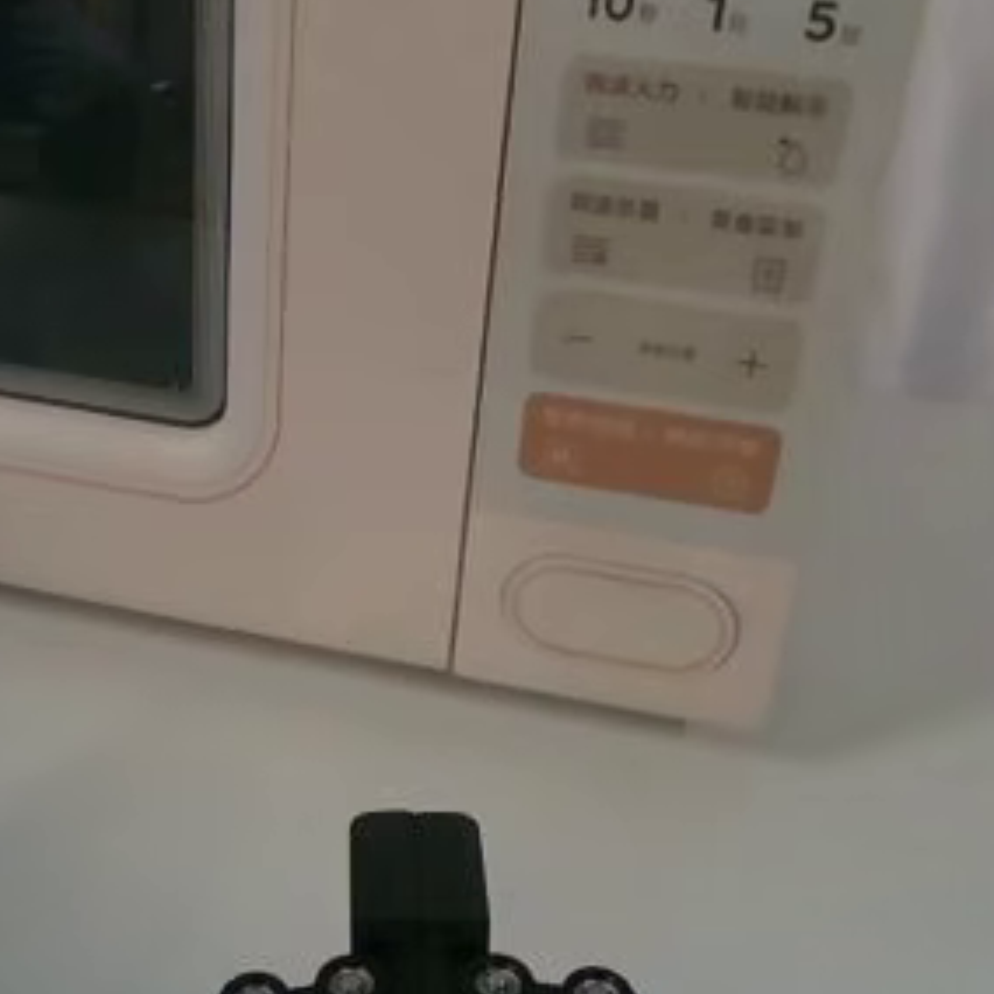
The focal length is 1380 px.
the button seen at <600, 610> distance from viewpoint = 33.8 cm
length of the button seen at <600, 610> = 5.6 cm
